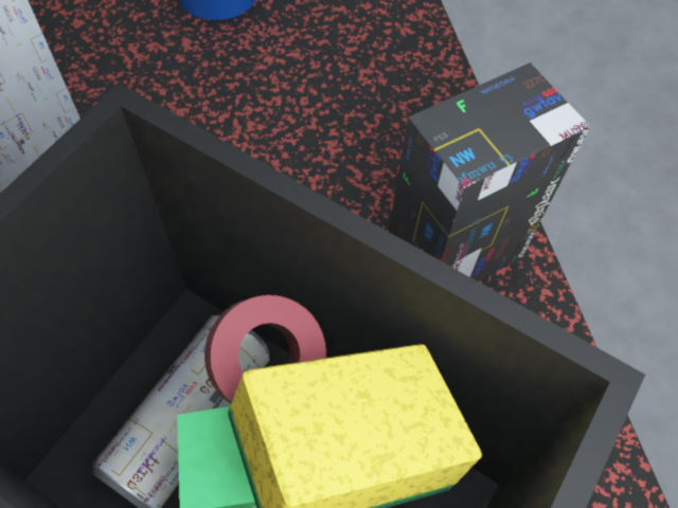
1. Give me the depth of the box seen at <484, 170>.
42.2 cm
2. If I'm looking through this camera, how far away is the point at <501, 266>?
57.8 cm
3. Does the point at <379, 8> or the point at <135, 349> sit farther from the camera?
the point at <379, 8>
4. Depth comparison between the can seen at <154, 423> and the sponge seen at <350, 431>: which is farther?
the can
